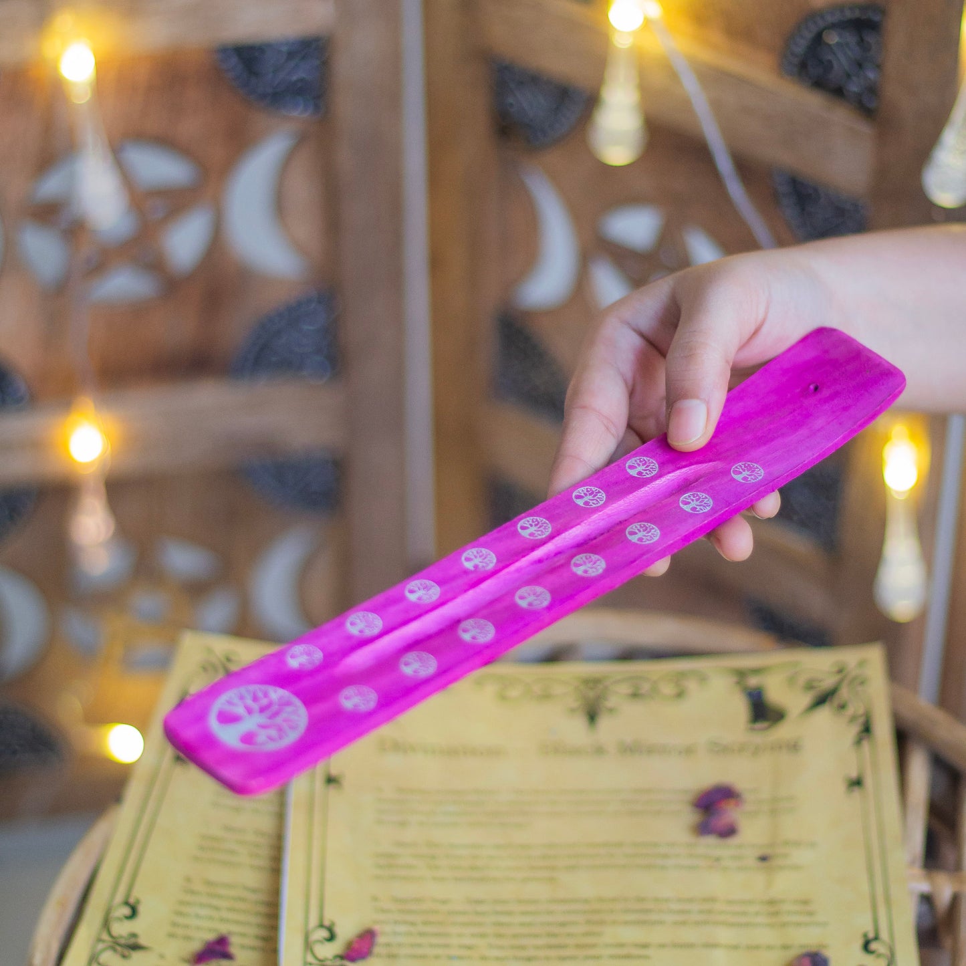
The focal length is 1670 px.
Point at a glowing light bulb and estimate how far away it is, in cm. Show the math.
Pixel: (900, 533)
Edges: (900, 423), (901, 622)
Size in the image = sqrt((901 - 900)**2 + (622 - 423)**2) = 199 px
True size ~ 8.8 cm
Depth = focal length * true size / size in the image = 1670 * 8.8 / 199 = 73.8 cm
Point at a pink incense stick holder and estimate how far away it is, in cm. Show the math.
Pixel: (529, 572)
Edges: (199, 763), (889, 364)
Size in the image = sqrt((889 - 199)**2 + (763 - 364)**2) = 797 px
True size ~ 24.8 cm
Depth = focal length * true size / size in the image = 1670 * 24.8 / 797 = 52.0 cm
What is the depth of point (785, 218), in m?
0.78
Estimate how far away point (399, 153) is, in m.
0.92
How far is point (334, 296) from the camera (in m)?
0.96
